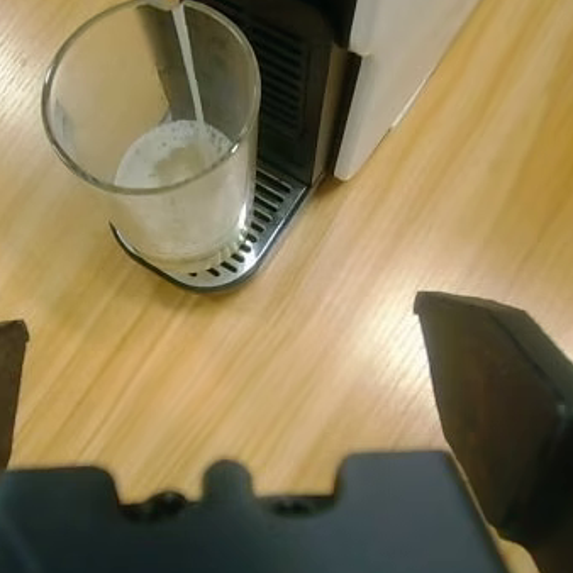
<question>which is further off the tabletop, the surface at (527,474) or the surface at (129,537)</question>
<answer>The surface at (129,537)</answer>
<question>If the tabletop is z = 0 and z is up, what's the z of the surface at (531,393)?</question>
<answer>Around 6.7 inches</answer>
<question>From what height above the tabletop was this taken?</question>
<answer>Around 10.0 inches</answer>
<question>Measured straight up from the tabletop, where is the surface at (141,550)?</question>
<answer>Around 8.0 inches</answer>
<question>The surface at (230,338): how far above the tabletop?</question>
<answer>Around 0.0 inches</answer>
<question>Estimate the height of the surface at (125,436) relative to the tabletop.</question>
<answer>Around 0.0 inches</answer>
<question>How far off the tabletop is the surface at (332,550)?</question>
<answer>Around 7.9 inches</answer>
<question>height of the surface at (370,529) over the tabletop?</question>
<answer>Around 7.9 inches</answer>
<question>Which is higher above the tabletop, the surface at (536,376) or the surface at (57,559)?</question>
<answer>The surface at (57,559)</answer>
